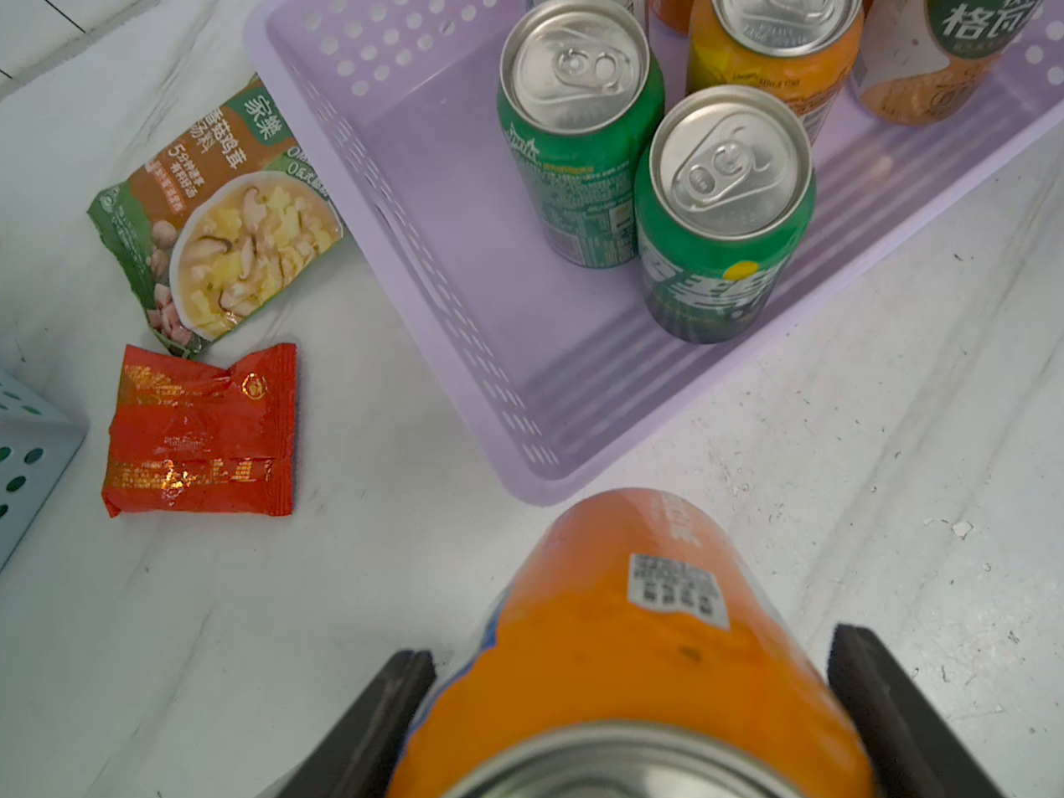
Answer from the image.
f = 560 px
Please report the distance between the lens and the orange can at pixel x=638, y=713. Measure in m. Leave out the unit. 0.059
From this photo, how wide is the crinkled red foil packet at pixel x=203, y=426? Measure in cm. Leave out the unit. 8.9
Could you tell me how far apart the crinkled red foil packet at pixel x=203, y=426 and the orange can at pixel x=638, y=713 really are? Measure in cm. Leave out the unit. 30.3
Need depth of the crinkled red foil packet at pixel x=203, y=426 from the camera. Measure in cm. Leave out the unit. 28.5
